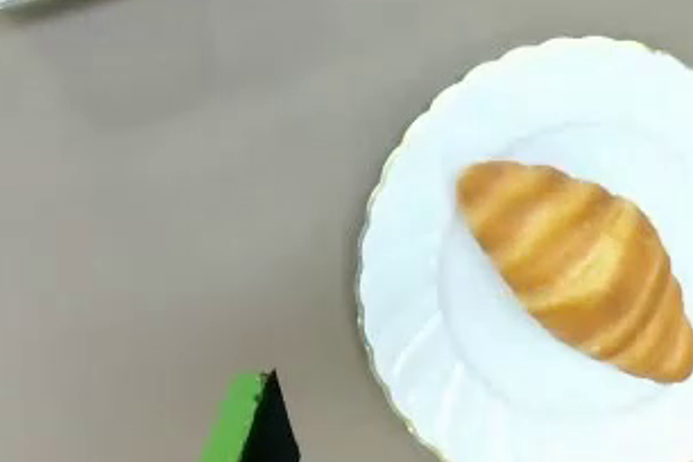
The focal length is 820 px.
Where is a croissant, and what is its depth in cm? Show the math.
Pixel: (574, 247)
Endpoints: (525, 309), (649, 221)
Apparent span = √((649 − 525)² + (309 − 221)²) = 152 px
Actual span ≈ 6.9 cm
Depth = focal length × actual span / apparent span = 820 × 6.9 / 152 = 37.2 cm
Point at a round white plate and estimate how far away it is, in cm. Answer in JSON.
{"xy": [537, 420], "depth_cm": 38.8}
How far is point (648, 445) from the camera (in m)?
0.40
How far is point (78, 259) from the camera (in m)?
0.36
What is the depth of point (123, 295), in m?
0.37
